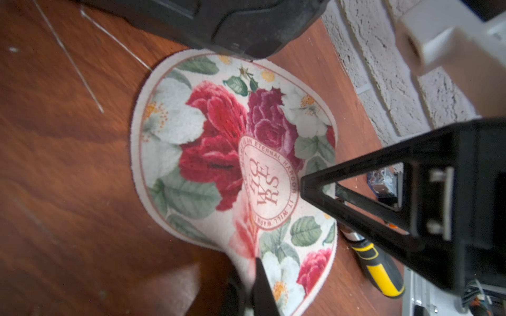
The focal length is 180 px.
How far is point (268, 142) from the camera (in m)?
0.130
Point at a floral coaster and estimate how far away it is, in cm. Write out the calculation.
Position in the image: (234, 128)
Edges: (142, 88), (336, 231)
Apparent size = √((336 - 142)² + (231 - 88)²) = 241 px
True size ≈ 16.0 cm
Distance = focal length · true size / apparent size = 180 · 16.0 / 241 = 12.0 cm
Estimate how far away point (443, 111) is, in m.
0.328
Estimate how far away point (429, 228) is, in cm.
7.7
